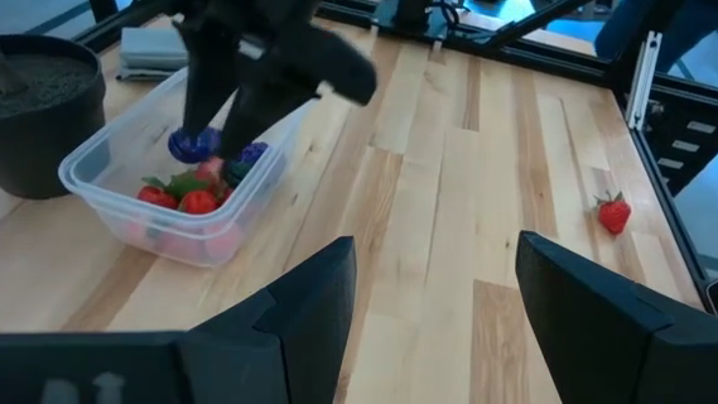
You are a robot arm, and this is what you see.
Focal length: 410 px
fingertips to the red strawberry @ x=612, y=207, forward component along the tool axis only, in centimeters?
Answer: 30.8cm
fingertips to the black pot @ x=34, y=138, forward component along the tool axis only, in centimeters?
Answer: 19.4cm
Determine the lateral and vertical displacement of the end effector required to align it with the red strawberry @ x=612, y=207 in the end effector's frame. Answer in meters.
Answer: 0.222m right and 0.122m down
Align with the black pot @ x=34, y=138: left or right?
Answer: left
